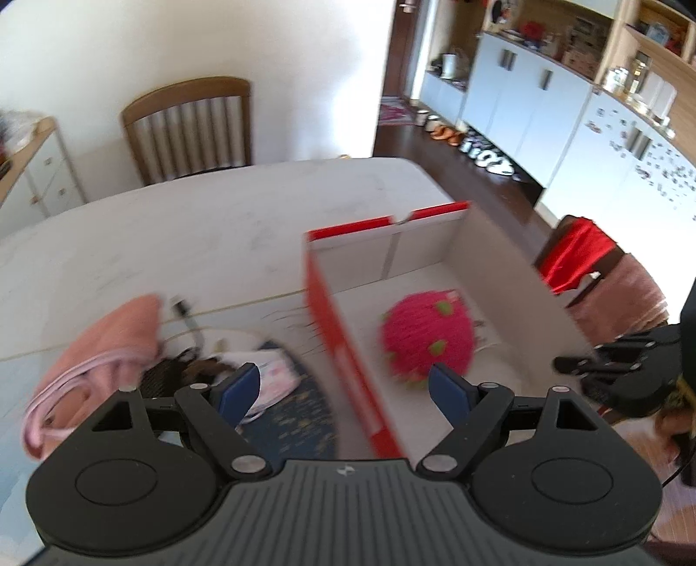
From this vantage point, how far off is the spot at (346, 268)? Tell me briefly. Close to 35.9cm.
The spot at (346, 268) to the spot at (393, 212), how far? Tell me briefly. They're about 17.8cm apart.
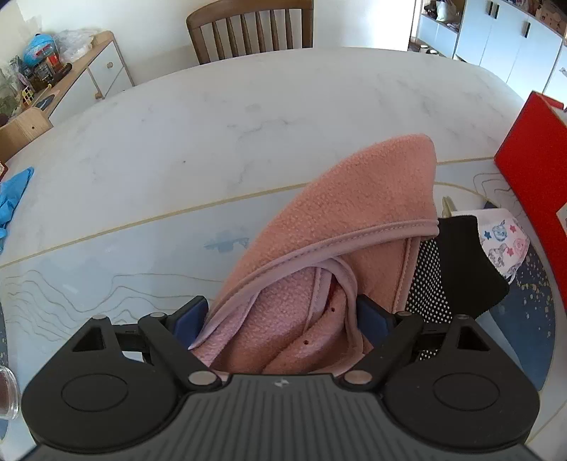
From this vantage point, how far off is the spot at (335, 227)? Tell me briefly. Close to 11.7cm.
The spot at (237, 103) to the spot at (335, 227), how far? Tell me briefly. They're about 25.5cm apart.
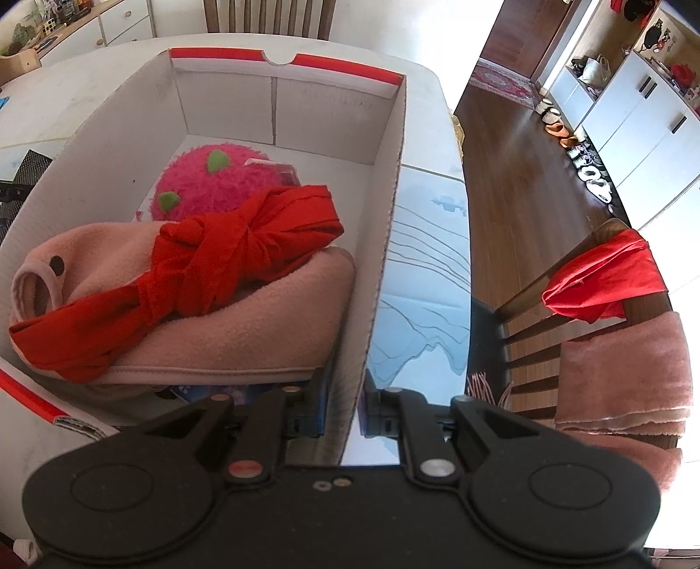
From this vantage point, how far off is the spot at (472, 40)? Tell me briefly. Close to 39.2cm.
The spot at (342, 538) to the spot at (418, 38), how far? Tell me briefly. They're about 58.6cm apart.
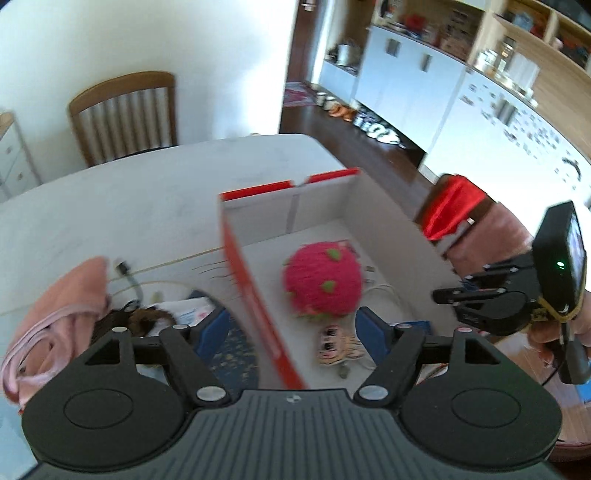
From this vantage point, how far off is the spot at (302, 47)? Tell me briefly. Close to 244.6cm.
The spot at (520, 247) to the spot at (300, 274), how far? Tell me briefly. They're about 53.8cm apart.
